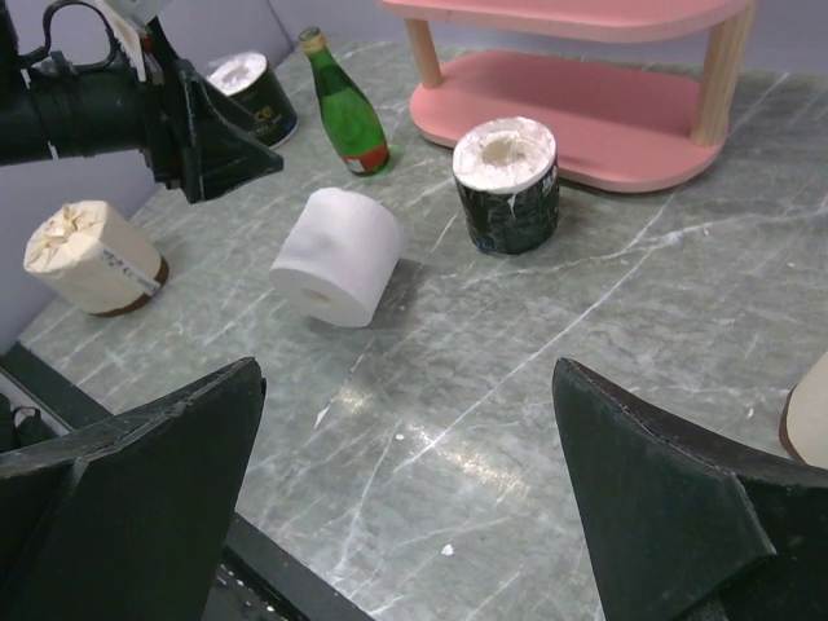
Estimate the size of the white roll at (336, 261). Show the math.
Real span ~ 14.0 cm
Opposite edges: (310, 314), (368, 199)
Apparent span = sqrt((368 - 310)**2 + (314 - 199)**2) = 129 px
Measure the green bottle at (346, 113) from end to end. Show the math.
Real span ~ 18.6 cm
Opposite edges: (304, 30), (376, 172)
Apparent span = sqrt((376 - 304)**2 + (172 - 30)**2) = 159 px
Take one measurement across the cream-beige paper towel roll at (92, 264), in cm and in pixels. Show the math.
Real span ~ 11.8 cm
Opposite edges: (64, 296), (129, 224)
Apparent span = sqrt((129 - 64)**2 + (296 - 224)**2) = 97 px
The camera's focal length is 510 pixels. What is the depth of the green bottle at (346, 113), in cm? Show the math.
Distance = focal length * real span / apparent span = 510 * 18.6 / 159 = 59.7 cm
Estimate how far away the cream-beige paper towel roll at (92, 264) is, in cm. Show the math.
Distance = focal length * real span / apparent span = 510 * 11.8 / 97 = 62.0 cm
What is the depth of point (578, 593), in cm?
36.7
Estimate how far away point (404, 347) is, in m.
0.52
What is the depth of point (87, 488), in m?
0.07
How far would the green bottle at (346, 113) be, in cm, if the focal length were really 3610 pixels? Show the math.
Distance = focal length * real span / apparent span = 3610 * 18.6 / 159 = 422.3 cm
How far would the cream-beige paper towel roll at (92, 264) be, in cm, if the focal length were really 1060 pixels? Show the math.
Distance = focal length * real span / apparent span = 1060 * 11.8 / 97 = 128.9 cm
